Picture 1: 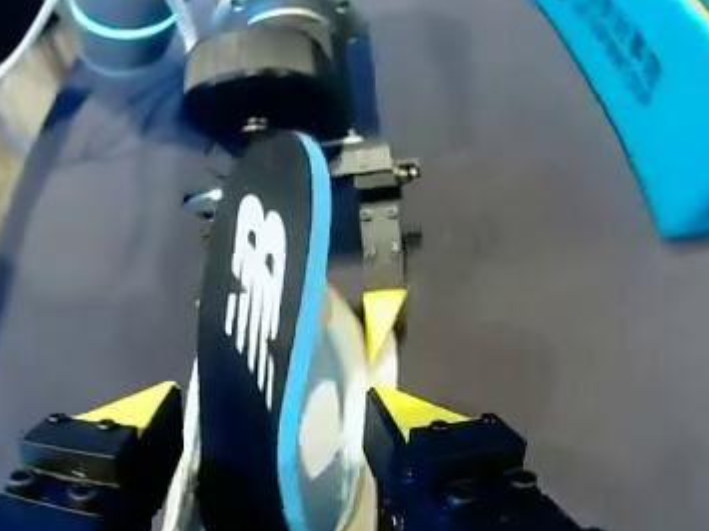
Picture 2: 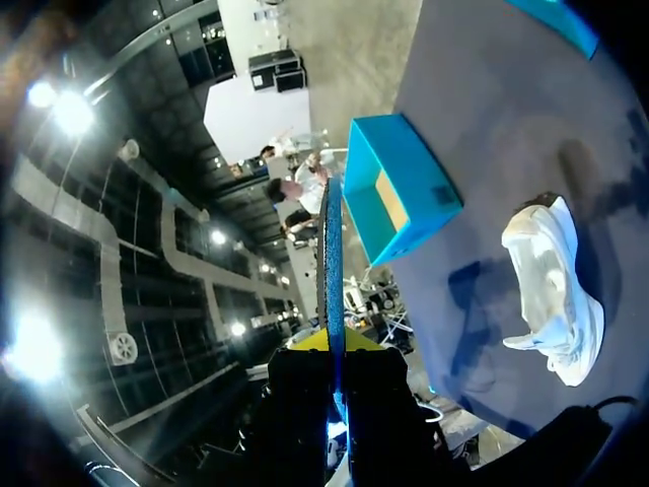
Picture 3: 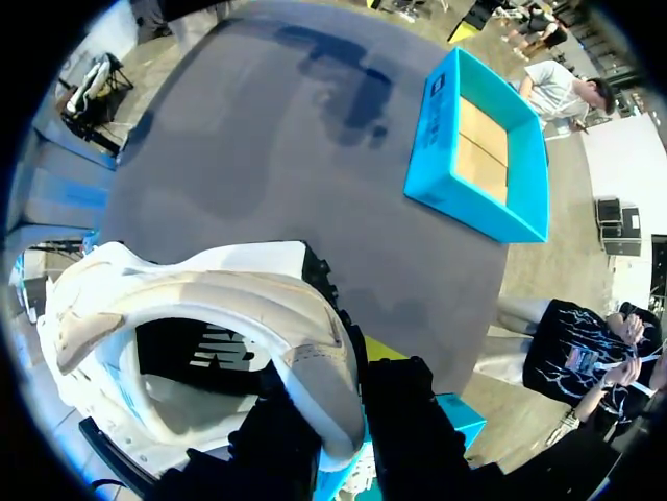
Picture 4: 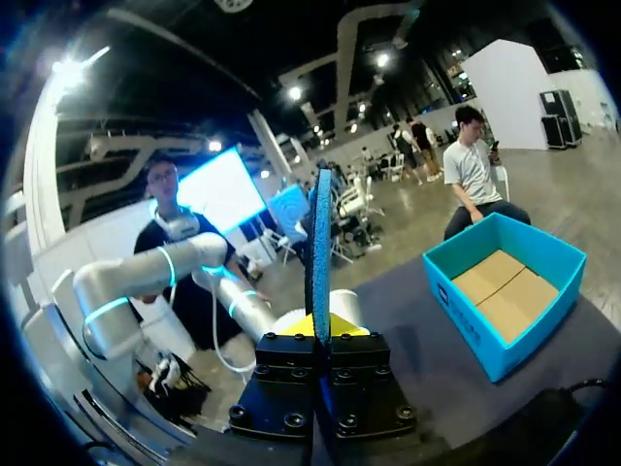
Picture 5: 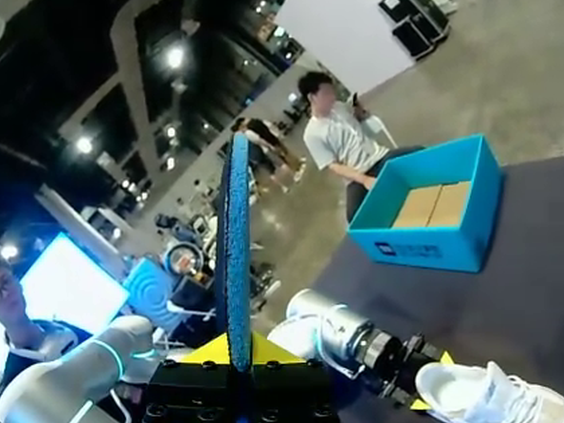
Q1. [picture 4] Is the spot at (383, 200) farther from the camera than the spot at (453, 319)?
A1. Yes.

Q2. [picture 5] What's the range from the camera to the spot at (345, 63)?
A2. Looking through the camera, the spot at (345, 63) is about 558.6 centimeters away.

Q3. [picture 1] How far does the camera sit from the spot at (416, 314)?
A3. In camera coordinates, the spot at (416, 314) has a depth of 25.9 centimeters.

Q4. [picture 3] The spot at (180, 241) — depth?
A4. By my estimate, the spot at (180, 241) is 30.5 centimeters from the camera.

